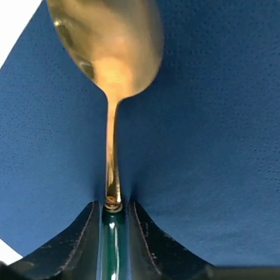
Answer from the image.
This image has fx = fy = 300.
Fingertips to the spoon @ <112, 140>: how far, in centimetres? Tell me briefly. From the end effector fingertips to the spoon @ <112, 140> it is 4.2 centimetres.
